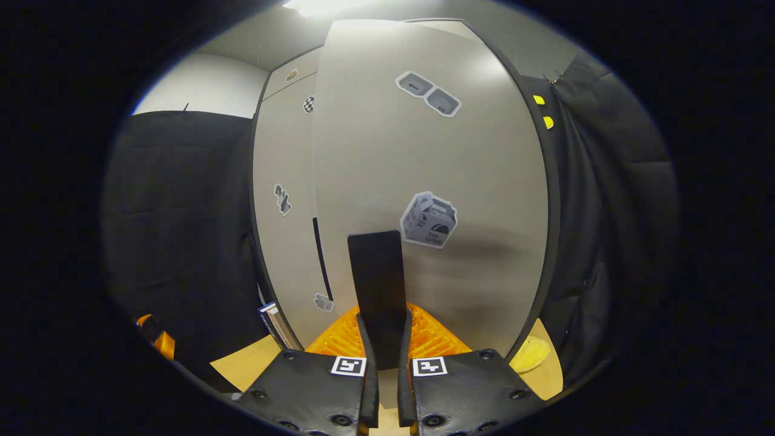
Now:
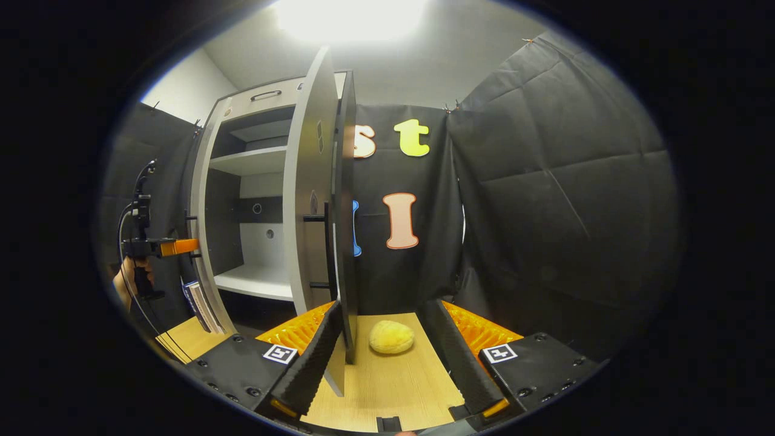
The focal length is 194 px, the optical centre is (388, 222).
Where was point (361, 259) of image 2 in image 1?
hidden
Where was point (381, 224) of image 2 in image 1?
hidden
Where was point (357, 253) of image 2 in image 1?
hidden
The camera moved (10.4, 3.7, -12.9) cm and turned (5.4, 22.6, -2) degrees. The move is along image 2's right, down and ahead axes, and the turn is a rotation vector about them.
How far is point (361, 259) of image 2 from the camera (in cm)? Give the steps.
In image 1: hidden, so can't triangulate
Depth ≈ 95.3 cm
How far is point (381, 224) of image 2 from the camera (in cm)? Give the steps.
In image 1: hidden, so can't triangulate
Depth ≈ 97.5 cm
